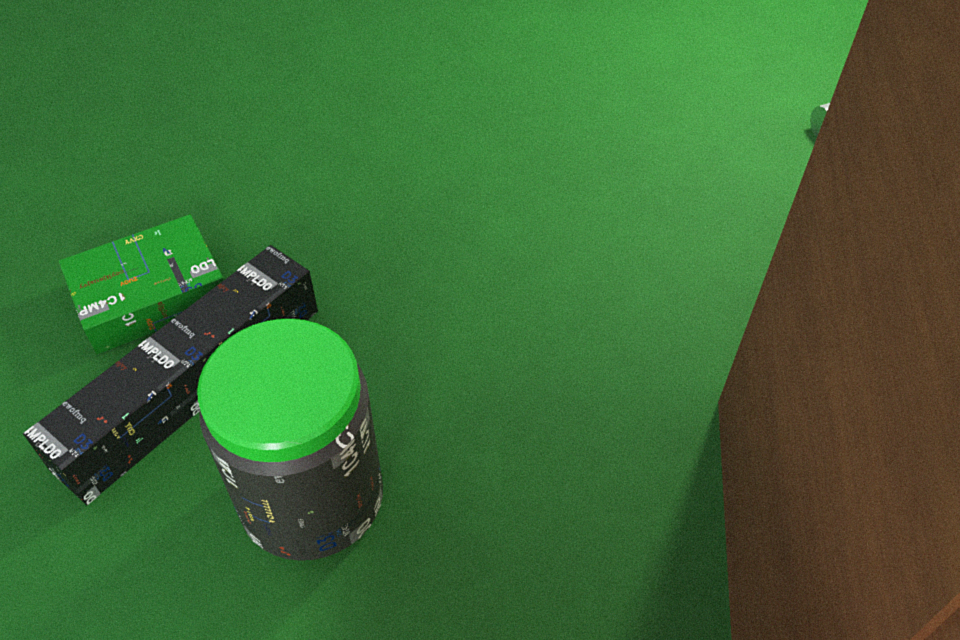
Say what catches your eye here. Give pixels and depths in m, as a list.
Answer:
- box [163,377]: 0.528 m

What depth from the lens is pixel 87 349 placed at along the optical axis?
1.946 feet

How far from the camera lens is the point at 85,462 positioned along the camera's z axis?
0.503 metres

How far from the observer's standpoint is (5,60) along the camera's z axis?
78.5cm

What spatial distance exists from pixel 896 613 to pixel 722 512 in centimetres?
25.0

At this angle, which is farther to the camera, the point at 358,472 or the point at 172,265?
the point at 172,265

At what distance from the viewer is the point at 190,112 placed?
74.3 cm

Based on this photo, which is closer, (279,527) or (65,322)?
(279,527)

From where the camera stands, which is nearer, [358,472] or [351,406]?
[351,406]

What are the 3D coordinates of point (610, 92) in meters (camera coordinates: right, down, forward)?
(0.108, -0.189, 0.762)

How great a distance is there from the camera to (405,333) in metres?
0.603

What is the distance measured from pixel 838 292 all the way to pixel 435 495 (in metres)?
0.263

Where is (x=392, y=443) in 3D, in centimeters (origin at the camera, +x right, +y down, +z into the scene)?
(-5.2, 7.4, 55.0)

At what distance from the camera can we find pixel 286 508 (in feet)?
1.478

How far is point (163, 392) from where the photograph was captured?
0.526 m

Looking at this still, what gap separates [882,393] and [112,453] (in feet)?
1.330

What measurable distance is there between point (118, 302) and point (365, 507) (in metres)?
0.222

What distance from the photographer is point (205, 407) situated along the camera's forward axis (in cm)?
42.5
